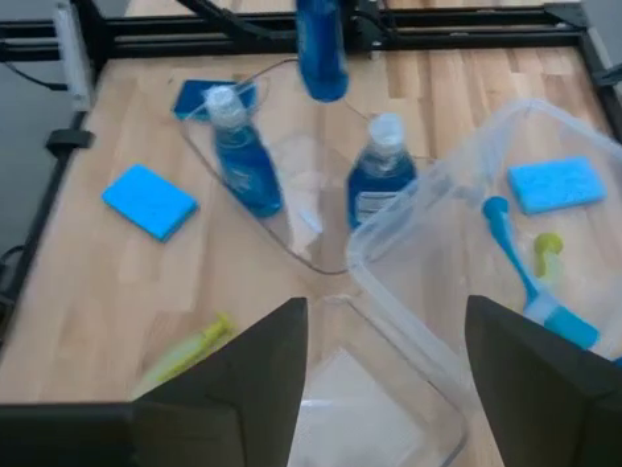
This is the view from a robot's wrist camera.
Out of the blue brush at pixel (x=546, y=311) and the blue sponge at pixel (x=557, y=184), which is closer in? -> The blue brush.
